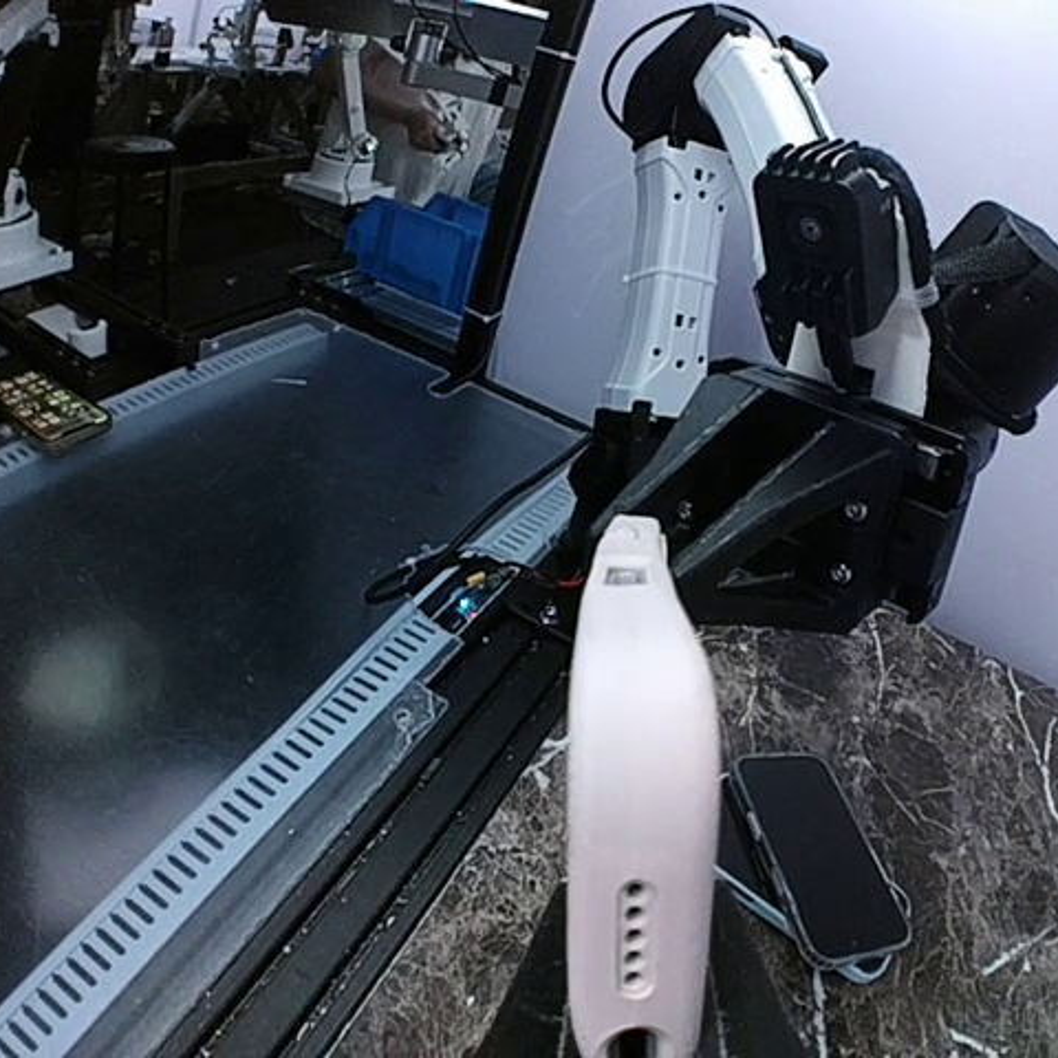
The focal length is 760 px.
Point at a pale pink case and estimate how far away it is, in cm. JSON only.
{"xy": [646, 759], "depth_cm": 5.6}
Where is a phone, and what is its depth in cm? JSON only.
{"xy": [847, 915], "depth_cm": 37.8}
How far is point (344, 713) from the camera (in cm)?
41.3
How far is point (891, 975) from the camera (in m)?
0.375
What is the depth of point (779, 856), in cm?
40.3
